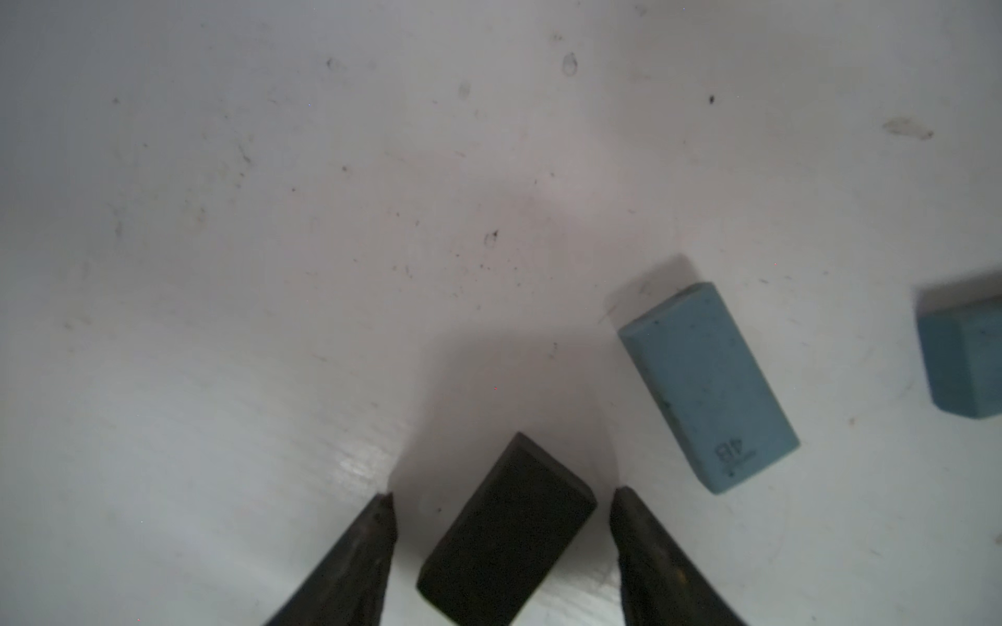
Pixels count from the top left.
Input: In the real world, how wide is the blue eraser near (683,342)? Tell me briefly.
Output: I'd say 1.0 in.
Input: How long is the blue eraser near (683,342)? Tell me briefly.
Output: I'd guess 1.8 in.
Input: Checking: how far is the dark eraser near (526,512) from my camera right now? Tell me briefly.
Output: I'd say 3.5 in.
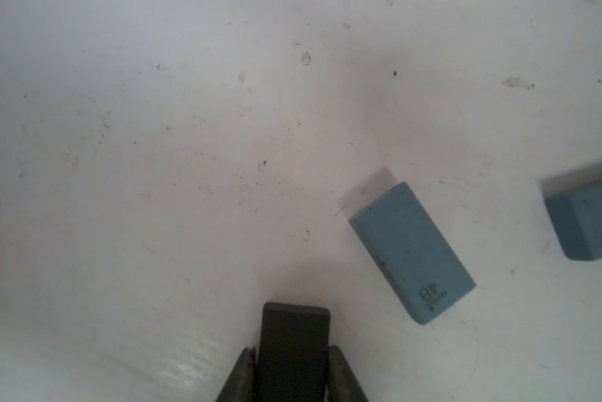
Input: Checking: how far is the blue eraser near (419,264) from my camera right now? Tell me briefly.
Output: I'd say 3.6 in.
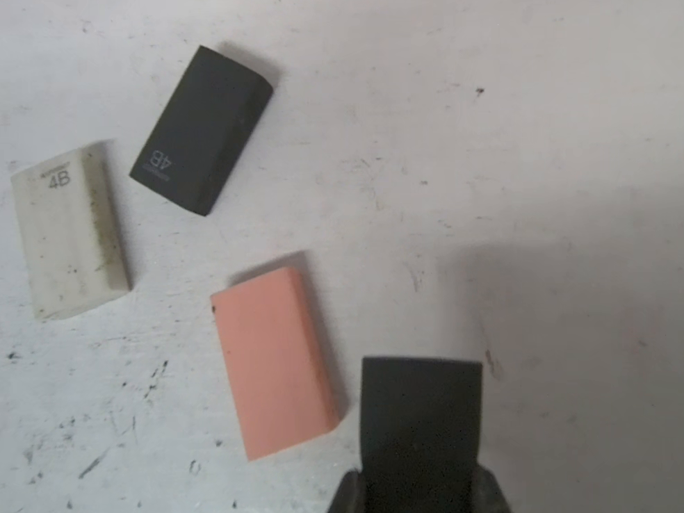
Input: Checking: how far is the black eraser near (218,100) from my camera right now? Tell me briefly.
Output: I'd say 5.7 in.
